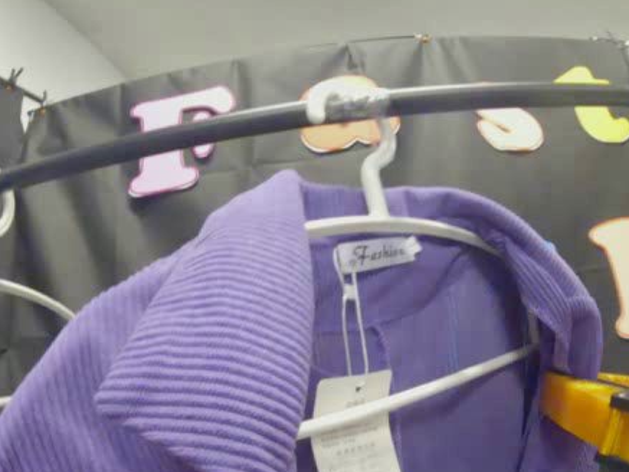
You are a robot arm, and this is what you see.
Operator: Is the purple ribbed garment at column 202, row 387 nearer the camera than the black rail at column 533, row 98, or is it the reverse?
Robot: the purple ribbed garment
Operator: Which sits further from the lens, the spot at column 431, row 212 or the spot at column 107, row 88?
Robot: the spot at column 107, row 88
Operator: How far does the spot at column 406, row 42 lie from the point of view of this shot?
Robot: 1.182 metres
